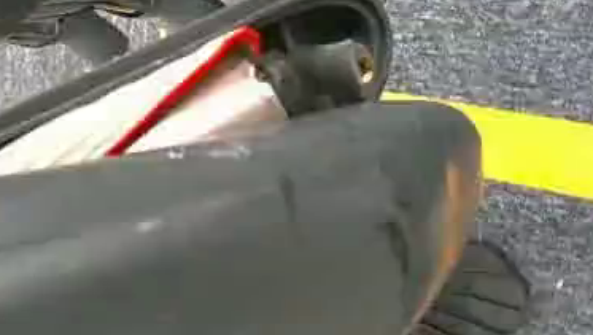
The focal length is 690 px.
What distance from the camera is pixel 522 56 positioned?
579mm

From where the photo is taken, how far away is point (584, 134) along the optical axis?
22.38 inches

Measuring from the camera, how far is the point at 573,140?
1.877ft

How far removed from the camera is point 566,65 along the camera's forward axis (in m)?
0.567

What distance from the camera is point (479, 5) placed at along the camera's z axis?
0.587 m

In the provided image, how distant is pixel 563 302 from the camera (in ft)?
1.928

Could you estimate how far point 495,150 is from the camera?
0.595m

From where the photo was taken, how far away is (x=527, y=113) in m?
0.583
